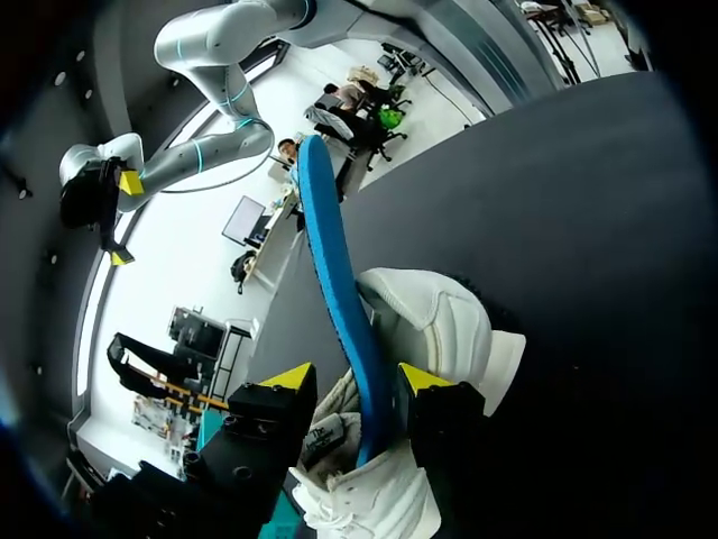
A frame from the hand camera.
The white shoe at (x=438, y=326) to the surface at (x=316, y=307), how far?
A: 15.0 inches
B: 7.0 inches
A
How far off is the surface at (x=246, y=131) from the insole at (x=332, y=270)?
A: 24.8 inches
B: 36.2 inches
A
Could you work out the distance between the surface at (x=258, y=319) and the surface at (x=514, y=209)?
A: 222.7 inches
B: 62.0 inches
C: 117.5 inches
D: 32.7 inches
C
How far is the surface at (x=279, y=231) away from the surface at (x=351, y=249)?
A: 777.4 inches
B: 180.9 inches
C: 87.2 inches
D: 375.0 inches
C
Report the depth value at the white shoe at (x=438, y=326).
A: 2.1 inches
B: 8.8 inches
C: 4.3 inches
C
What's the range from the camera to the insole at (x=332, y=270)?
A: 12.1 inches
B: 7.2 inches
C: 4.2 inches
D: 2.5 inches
C
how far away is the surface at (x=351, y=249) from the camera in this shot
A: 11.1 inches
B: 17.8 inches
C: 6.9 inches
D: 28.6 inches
B
